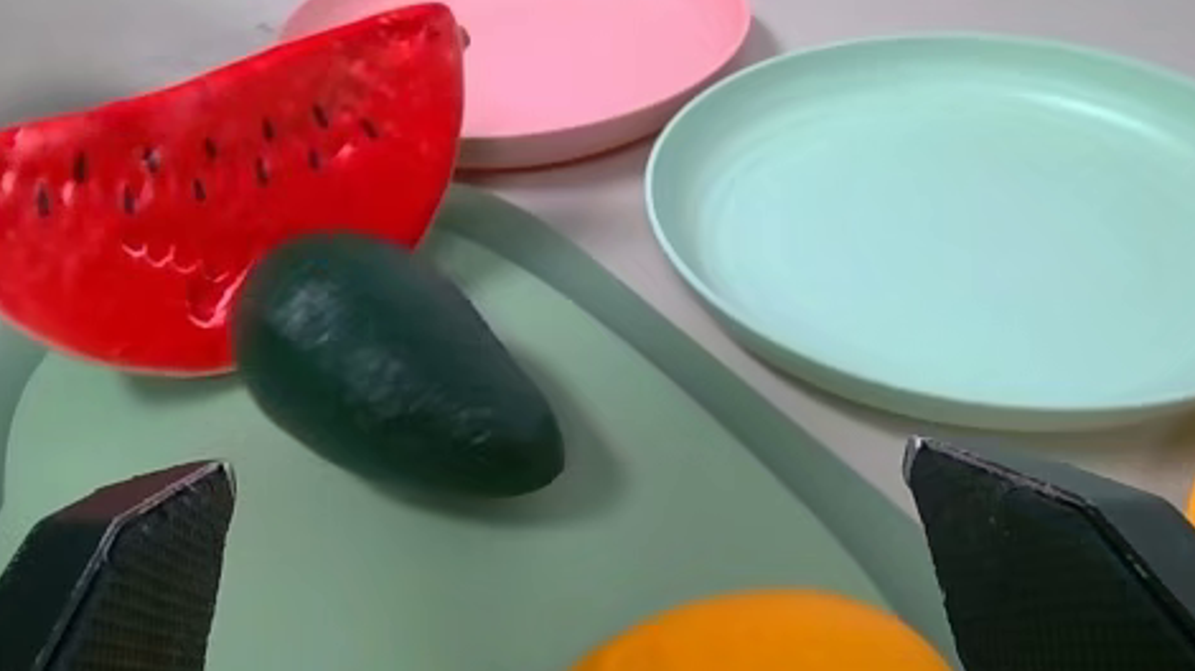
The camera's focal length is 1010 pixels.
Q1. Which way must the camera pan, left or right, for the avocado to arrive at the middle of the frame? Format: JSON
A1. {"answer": "left"}

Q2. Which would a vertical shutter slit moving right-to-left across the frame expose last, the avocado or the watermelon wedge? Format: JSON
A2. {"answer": "the watermelon wedge"}

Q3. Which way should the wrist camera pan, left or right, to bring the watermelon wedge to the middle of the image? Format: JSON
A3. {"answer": "left"}

